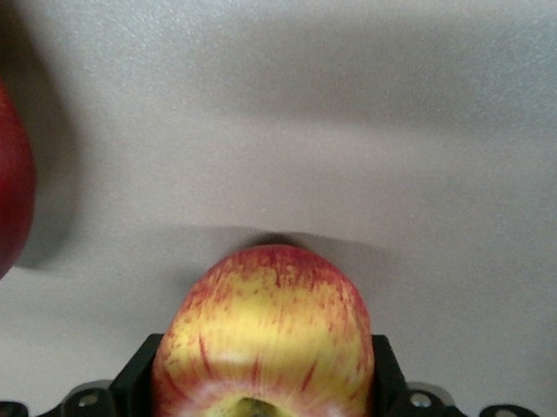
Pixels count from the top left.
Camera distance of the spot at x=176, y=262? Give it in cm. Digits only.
17.6
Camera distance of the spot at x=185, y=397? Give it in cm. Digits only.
12.0
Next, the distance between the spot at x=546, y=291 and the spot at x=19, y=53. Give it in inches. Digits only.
8.3
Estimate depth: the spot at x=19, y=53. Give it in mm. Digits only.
151
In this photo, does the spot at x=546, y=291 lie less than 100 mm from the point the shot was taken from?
no
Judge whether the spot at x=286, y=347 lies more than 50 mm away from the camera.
yes
